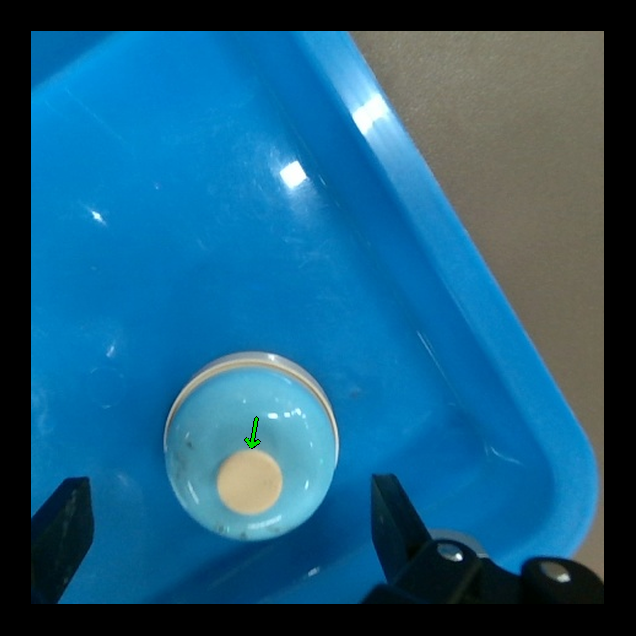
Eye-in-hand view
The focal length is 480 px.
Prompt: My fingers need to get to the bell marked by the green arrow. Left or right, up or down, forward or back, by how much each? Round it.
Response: Right 1 cm; up 2 cm; back 1 cm.

